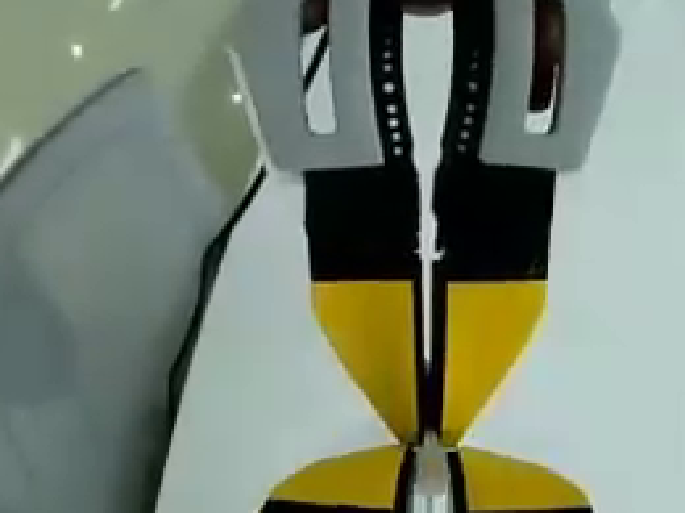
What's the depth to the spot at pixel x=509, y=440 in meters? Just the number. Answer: 0.418
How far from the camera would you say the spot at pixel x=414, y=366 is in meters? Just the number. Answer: 0.126
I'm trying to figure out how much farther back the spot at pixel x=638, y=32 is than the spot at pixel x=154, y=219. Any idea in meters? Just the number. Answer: 0.406
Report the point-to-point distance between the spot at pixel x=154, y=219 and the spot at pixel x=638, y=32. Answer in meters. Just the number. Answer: 0.840
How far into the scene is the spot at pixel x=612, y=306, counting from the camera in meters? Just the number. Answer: 0.504
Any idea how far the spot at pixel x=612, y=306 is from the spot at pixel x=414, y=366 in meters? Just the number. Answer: 0.453
